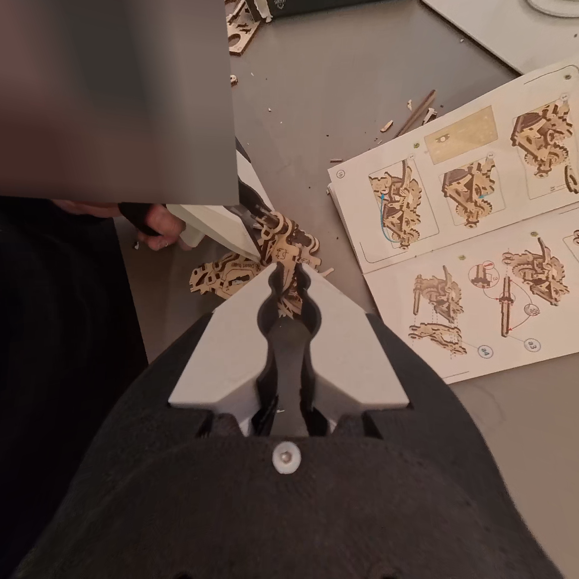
Q: What distance is there between the open instruction booklet at (x=454, y=251) and the punched-out wooden sheet at (x=241, y=34)? Tell me briefly.
A: Estimated: 35.3 centimetres.
Q: I'd like the distance from the camera to the punched-out wooden sheet at (x=241, y=34). Tell me briefly.
A: 29.4 centimetres, roughly.
Q: What's the range from the camera to the model at (x=282, y=247)? Answer in a sentence.
A: It's about 17.1 centimetres away.
Q: Which of these is closer to the viewer: the surface at (x=452, y=502) or the surface at (x=494, y=202)? Answer in a sentence.
A: The closer one is the surface at (x=452, y=502).
Q: How far would I have to move to get from the model at (x=282, y=247) to the surface at (x=323, y=326) in a straight line? Tell me briefly.
A: Looks like 9.5 centimetres.
Q: between the surface at (x=518, y=226) and the surface at (x=94, y=348) which is further from camera
Tell me briefly.
A: The surface at (x=94, y=348), by depth.
Q: Say the depth of the open instruction booklet at (x=454, y=251). Answer in a sentence.
A: The depth is 17.1 centimetres.
Q: How far apart, point to point, are the surface at (x=74, y=469) and the surface at (x=494, y=202)? Tell me briefly.
A: Close to 39.9 centimetres.
